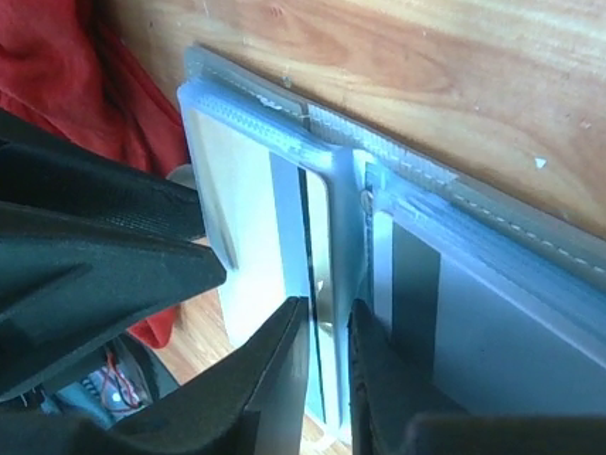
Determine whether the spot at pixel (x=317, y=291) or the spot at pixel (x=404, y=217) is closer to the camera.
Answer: The spot at pixel (x=404, y=217).
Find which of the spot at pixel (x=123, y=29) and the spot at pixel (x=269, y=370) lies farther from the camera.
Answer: The spot at pixel (x=123, y=29).
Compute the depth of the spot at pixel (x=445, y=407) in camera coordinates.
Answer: 3.2in.
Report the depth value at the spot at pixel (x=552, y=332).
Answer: 3.5in.
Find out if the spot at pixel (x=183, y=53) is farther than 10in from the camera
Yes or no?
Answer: No.
